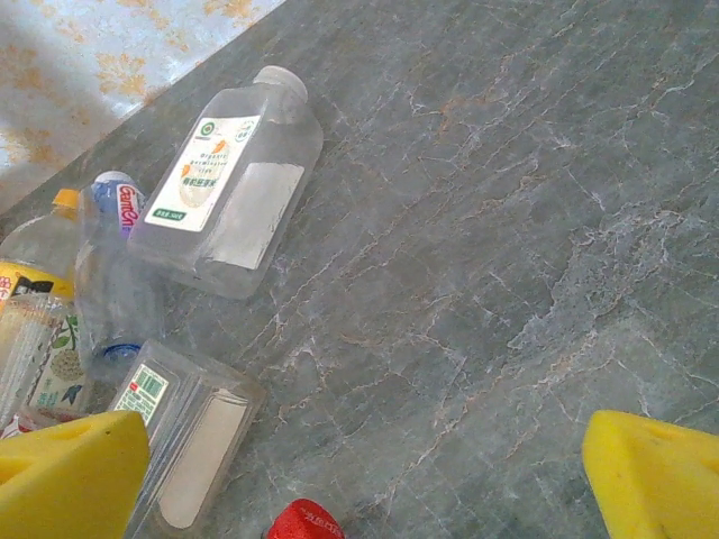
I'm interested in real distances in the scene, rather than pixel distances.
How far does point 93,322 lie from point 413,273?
0.200 metres

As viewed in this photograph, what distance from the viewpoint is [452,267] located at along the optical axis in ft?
0.775

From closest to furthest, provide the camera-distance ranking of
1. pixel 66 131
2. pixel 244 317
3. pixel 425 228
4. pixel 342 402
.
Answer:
pixel 342 402 → pixel 425 228 → pixel 244 317 → pixel 66 131

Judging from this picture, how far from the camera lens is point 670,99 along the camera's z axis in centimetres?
22.3

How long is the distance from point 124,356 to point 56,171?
1.211 feet

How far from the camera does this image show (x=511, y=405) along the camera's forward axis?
0.638 ft

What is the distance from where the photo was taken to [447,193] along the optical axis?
0.847 ft

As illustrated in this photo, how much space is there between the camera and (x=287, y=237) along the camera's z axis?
0.300 meters

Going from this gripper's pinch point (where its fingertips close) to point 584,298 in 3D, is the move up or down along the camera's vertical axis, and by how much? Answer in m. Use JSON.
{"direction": "up", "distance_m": 0.020}

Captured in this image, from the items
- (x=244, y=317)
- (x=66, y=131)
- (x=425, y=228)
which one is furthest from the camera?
(x=66, y=131)

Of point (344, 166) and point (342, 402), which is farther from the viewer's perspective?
point (344, 166)

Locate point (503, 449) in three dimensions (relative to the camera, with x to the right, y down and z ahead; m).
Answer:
(0.060, 0.079, 0.188)

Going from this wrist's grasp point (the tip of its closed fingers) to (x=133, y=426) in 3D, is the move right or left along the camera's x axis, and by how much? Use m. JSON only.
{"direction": "left", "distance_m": 0.047}

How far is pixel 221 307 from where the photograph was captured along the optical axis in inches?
11.80

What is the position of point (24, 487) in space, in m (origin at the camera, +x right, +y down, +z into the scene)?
(-0.048, 0.031, 0.061)

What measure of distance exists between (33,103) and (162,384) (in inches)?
16.54

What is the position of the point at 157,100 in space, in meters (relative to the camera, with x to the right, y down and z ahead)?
(-0.227, -0.182, 0.479)

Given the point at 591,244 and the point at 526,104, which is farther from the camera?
the point at 526,104

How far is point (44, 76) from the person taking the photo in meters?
0.442

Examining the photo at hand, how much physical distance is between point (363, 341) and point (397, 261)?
50 millimetres

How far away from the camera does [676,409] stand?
16.8cm

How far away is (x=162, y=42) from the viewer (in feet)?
1.469

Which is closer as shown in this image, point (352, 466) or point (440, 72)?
point (352, 466)

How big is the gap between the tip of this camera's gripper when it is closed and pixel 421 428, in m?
0.124

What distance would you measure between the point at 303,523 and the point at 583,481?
0.365ft

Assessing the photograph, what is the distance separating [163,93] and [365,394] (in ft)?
1.390

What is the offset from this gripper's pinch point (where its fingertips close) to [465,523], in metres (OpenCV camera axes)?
(0.042, 0.073, 0.089)
